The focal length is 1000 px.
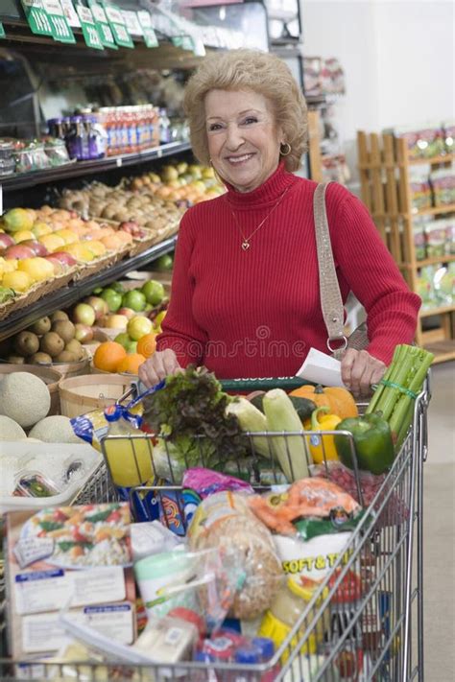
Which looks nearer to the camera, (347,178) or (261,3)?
(261,3)

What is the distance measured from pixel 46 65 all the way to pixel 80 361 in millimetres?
1962

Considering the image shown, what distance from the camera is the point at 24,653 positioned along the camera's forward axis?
1395 mm

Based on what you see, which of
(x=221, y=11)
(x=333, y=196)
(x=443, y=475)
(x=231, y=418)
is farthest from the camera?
(x=221, y=11)

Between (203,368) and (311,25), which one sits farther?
(311,25)

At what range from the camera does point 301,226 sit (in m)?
2.71

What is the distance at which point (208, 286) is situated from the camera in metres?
2.74

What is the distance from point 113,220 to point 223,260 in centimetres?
234

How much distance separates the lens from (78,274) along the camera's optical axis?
3.82 meters

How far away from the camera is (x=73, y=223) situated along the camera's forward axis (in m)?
4.60

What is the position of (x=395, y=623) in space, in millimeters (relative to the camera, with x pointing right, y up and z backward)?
(277, -464, -1652)

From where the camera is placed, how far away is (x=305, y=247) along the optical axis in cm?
268

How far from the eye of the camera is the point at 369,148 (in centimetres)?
762

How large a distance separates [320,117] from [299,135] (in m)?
5.19

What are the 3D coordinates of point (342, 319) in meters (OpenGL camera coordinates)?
(0.30, 0.06, -2.62)

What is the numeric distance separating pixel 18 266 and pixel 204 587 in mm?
2339

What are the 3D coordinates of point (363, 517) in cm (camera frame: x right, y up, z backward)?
(20, -27, -151)

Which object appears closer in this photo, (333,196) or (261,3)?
(333,196)

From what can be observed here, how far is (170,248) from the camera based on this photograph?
5176 mm

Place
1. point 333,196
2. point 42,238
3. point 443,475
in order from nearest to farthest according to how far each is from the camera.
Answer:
point 333,196 → point 42,238 → point 443,475

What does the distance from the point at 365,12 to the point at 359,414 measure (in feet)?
21.9

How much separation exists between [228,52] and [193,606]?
167 centimetres

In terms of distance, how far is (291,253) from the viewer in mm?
2688
